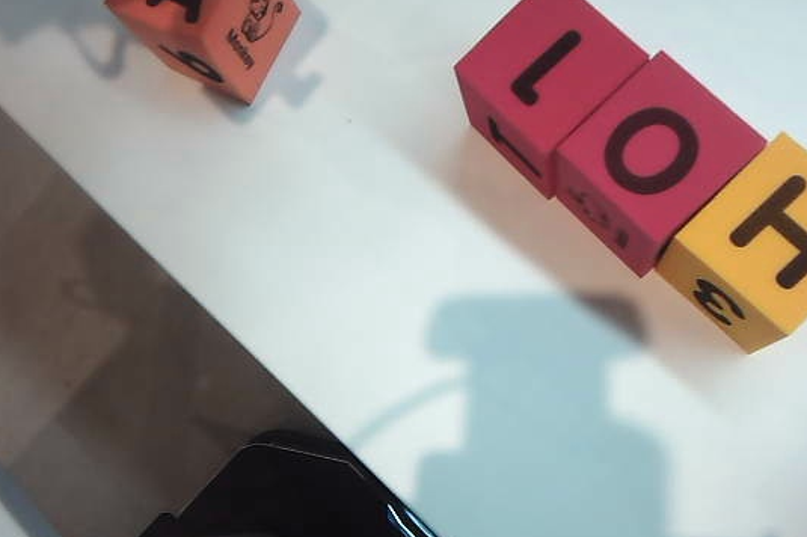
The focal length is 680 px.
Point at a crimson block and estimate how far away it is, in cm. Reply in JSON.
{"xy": [640, 166], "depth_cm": 23.8}
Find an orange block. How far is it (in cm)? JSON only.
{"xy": [223, 38], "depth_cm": 29.2}
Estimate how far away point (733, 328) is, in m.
0.26
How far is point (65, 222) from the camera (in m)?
1.19
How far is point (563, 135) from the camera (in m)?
0.24
